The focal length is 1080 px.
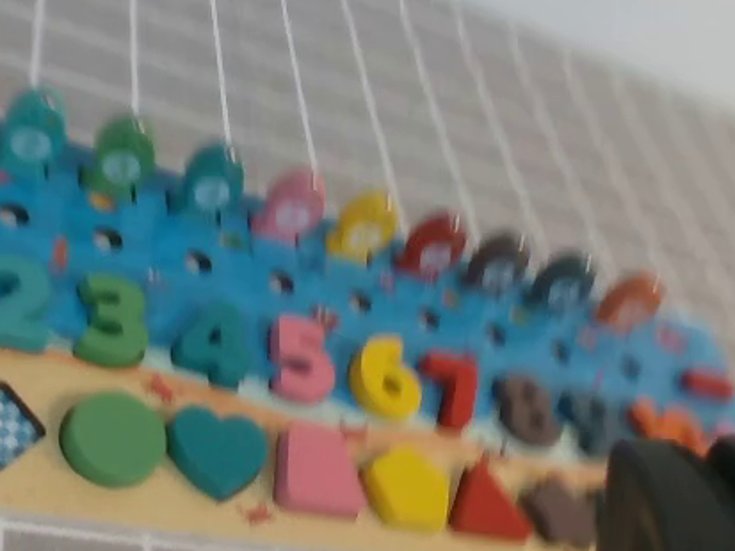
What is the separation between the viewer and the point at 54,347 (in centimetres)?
37.7

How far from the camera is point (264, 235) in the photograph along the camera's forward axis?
0.487m

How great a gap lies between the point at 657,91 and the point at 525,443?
0.499 metres

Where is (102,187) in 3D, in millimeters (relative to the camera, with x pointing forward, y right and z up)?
(447, -111, 37)

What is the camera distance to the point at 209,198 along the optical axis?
0.467 meters

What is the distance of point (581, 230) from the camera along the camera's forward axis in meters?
0.665

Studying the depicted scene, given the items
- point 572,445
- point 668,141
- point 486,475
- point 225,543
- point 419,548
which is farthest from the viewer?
point 668,141

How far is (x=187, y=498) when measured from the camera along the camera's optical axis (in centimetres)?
36.6

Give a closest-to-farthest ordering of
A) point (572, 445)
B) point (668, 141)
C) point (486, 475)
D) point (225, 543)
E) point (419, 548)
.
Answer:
1. point (225, 543)
2. point (419, 548)
3. point (486, 475)
4. point (572, 445)
5. point (668, 141)

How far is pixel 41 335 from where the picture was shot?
36.9 centimetres

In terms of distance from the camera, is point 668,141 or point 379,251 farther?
point 668,141

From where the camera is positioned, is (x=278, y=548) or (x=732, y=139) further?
(x=732, y=139)

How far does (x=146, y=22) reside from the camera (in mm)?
570

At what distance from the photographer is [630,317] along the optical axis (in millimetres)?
583

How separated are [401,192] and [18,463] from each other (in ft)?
0.975

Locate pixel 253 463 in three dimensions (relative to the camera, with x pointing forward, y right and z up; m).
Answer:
(0.381, -0.040, -0.067)

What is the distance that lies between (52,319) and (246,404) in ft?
0.260

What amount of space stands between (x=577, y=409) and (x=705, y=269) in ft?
0.802

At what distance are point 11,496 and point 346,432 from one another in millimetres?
139

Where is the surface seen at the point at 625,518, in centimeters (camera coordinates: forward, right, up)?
(11.4, 2.7, -2.5)

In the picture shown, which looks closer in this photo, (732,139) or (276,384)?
(276,384)

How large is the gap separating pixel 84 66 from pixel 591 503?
308mm

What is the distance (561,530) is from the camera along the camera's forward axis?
0.449 m
